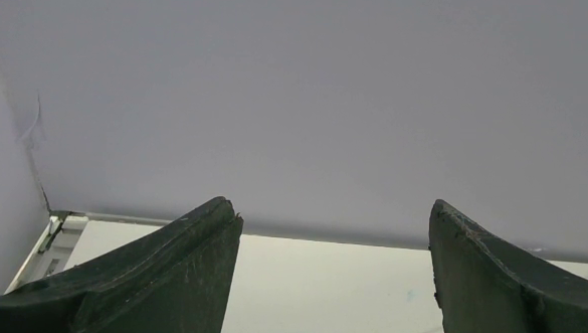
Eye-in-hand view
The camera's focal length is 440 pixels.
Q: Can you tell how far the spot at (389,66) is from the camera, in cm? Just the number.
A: 45.0
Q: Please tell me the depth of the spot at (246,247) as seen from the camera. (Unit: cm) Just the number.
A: 60.5
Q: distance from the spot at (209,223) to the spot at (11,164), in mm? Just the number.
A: 514
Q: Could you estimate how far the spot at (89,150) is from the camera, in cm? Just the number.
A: 55.7
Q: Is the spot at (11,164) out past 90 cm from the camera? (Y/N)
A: N
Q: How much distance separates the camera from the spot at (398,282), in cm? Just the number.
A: 58.6
